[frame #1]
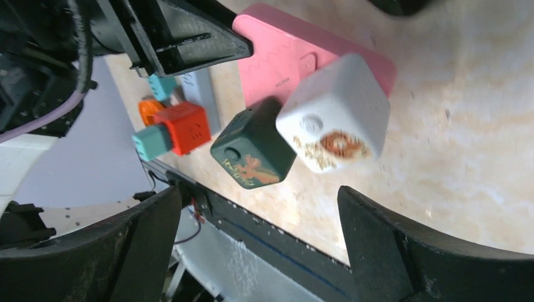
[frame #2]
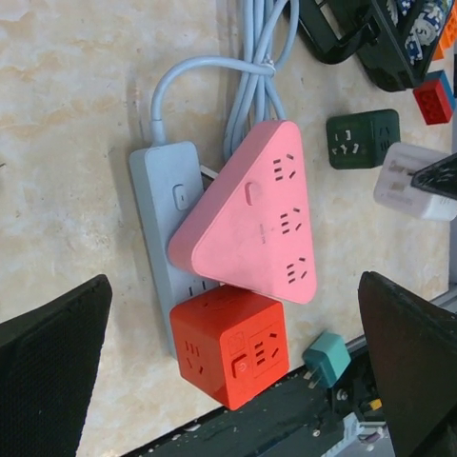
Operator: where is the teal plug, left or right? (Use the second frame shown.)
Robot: right
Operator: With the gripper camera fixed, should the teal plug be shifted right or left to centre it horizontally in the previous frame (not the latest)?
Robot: right
